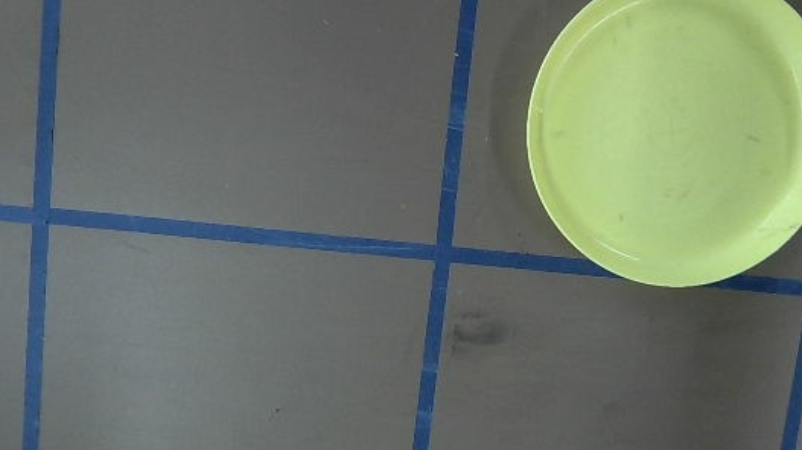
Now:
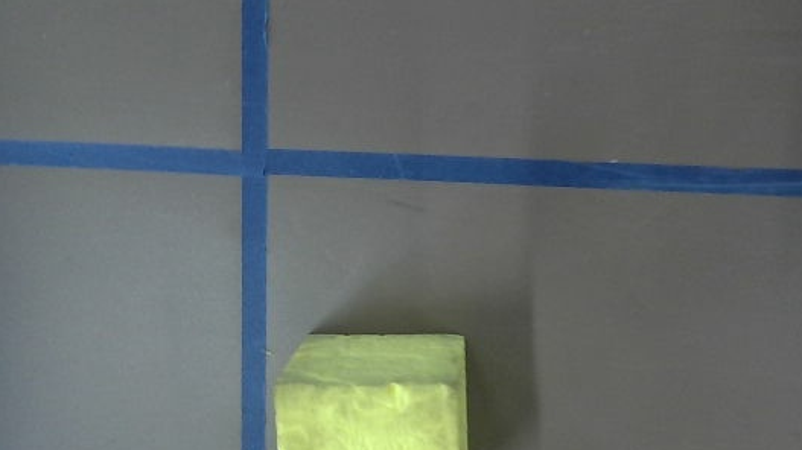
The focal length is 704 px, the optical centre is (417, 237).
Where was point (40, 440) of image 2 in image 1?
out of view
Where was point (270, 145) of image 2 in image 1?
[51, 205]
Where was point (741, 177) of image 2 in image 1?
[340, 241]
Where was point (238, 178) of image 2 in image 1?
[29, 225]
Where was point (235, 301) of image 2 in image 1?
[23, 304]
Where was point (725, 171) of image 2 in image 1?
[330, 237]
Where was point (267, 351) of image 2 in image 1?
[43, 337]
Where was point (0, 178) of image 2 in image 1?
out of view
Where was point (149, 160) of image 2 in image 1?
out of view
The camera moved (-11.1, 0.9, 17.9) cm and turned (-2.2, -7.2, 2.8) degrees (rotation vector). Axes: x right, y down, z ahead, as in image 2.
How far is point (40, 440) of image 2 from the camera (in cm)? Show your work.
In image 1: out of view, so can't triangulate
Estimated depth ≈ 29.6 cm
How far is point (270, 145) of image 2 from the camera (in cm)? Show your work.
In image 1: (51, 205)
Lens distortion: small
Without the rotation = (51, 205) rotated by (2.2, 7.2, -2.8) degrees = (155, 195)
Shift in x = 155 − 270 = -115 px
Pixels from centre = 155 − 417 = -262 px
Depth = (focal length × move right − pixels from centre × move ahead) ÷ shift = (704 × (-11.1) − (-262) × 17.9) ÷ (-115) = (-7814.4 − (-4689.8)) ÷ (-115) = -3124.6 ÷ (-115) = 27.2 cm
